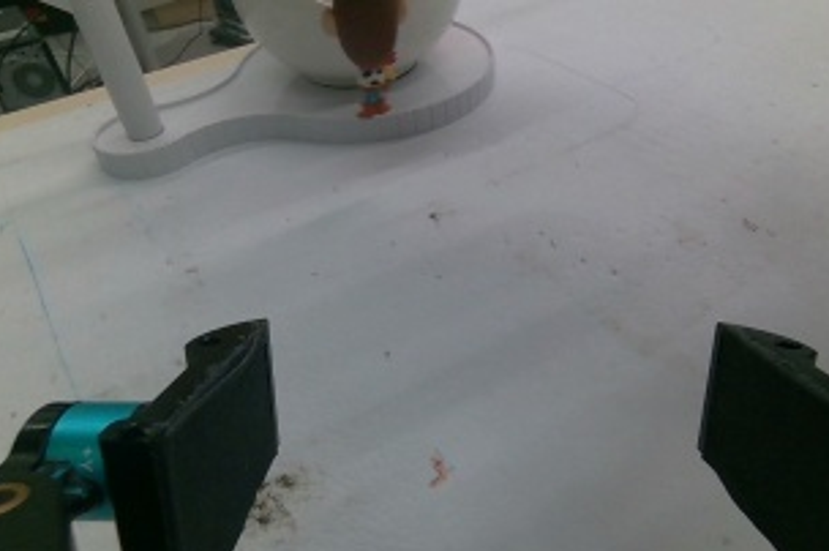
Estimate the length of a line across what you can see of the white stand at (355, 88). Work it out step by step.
Real size ≈ 23.8 cm
Edge pixels: (102, 128), (493, 67)
Apparent size = √((493 - 102)² + (128 - 67)²) = 396 px
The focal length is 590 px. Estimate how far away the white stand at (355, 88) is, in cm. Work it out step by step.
Distance from the camera = focal length × real size / apparent size = 590 × 23.8 / 396 = 35.5 cm
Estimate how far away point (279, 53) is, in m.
0.337
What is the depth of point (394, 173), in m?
0.317
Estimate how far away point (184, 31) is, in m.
1.781
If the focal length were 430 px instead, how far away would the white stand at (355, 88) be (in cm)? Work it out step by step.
Distance from the camera = focal length × real size / apparent size = 430 × 23.8 / 396 = 25.8 cm
